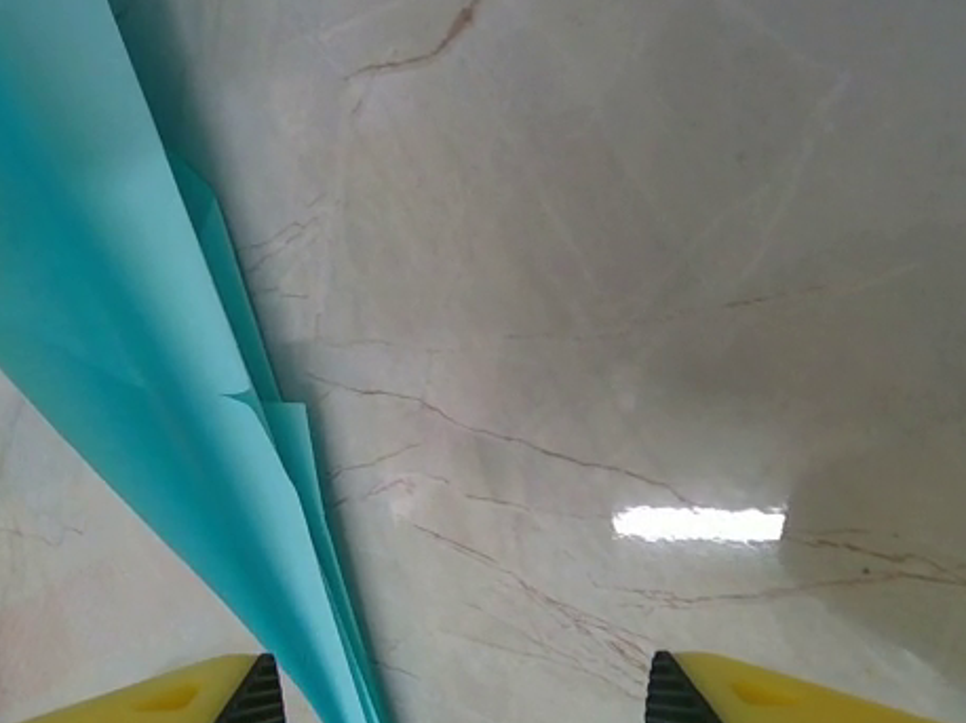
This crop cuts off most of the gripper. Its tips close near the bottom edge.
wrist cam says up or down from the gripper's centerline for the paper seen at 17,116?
Up.
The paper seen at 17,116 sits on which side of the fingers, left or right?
Left.
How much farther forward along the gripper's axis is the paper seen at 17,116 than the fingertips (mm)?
105 millimeters.
